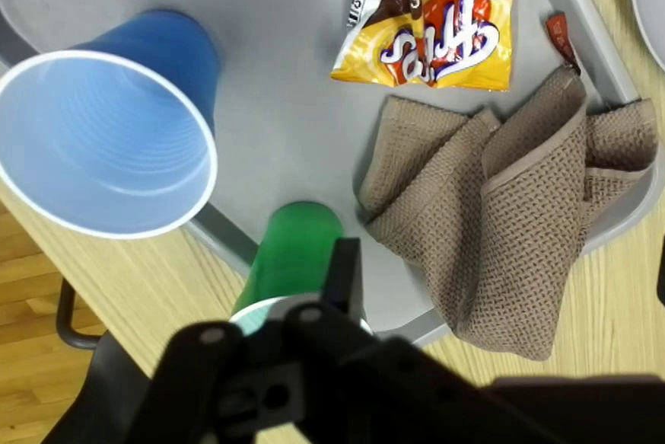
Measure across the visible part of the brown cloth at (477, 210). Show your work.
Real size ~ 17.8 cm
Edges: (431, 296), (550, 75)
Apparent size = sqrt((550 - 431)**2 + (296 - 75)**2) = 251 px
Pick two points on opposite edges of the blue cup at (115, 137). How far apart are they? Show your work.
Real size ~ 9.2 cm
Edges: (79, 45), (154, 234)
Apparent size = sqrt((154 - 79)**2 + (234 - 45)**2) = 203 px
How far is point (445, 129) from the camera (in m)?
0.38
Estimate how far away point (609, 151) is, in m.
0.40
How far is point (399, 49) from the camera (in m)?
0.33
